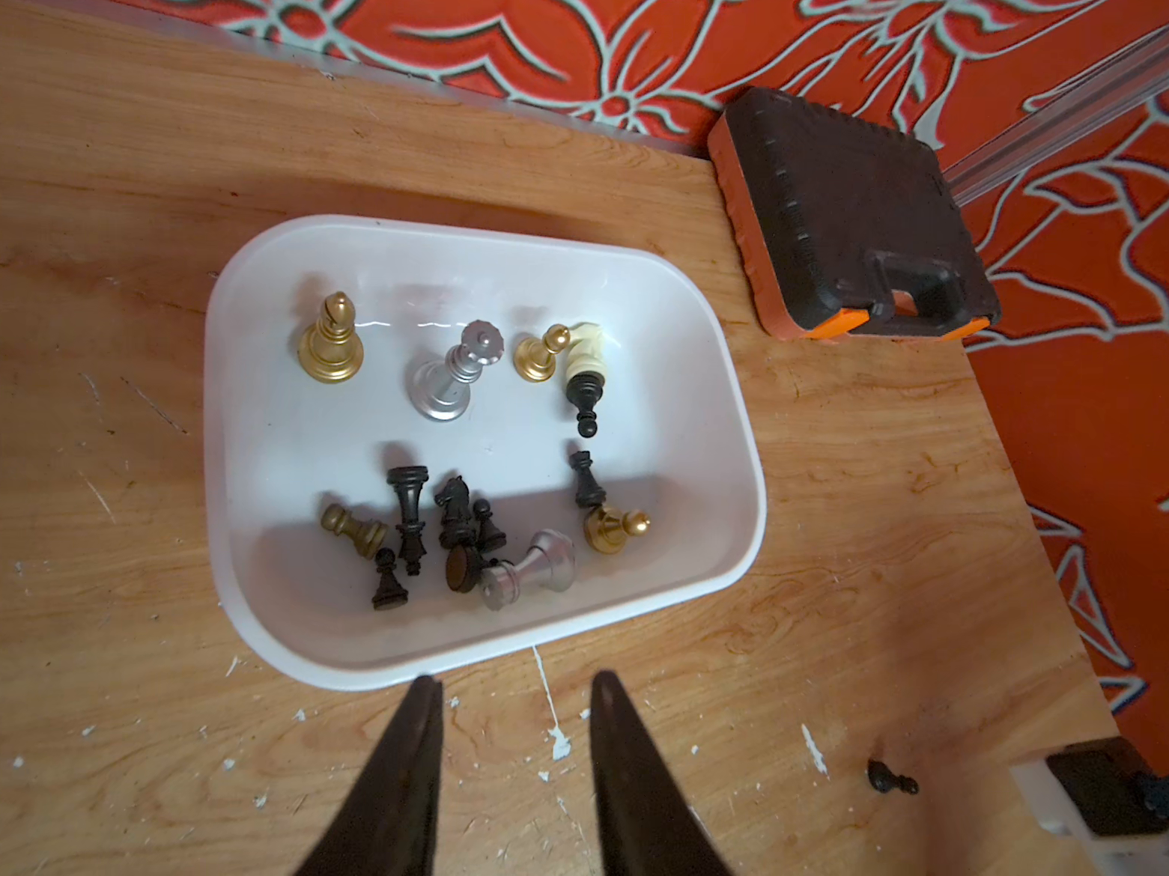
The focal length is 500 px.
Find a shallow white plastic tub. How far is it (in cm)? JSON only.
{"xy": [303, 440], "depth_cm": 23.1}
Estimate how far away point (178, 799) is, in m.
0.18
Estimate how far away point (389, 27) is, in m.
0.32
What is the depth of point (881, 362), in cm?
45.8
